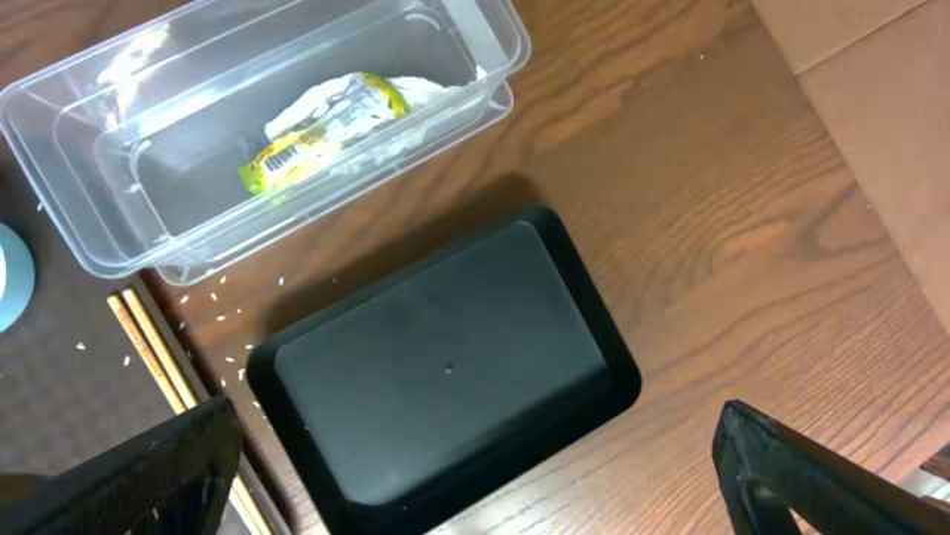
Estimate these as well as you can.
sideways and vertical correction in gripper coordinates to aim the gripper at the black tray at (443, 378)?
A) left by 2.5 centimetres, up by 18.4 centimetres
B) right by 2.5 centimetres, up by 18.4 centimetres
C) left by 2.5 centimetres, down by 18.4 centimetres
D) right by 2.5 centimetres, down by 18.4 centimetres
C
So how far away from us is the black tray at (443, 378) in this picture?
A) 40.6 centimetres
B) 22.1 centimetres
A
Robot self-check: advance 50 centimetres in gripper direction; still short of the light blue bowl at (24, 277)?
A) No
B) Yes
A
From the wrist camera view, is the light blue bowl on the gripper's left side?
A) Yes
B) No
A
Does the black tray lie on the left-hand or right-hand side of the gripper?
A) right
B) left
B
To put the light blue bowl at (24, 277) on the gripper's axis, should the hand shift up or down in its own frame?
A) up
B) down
B
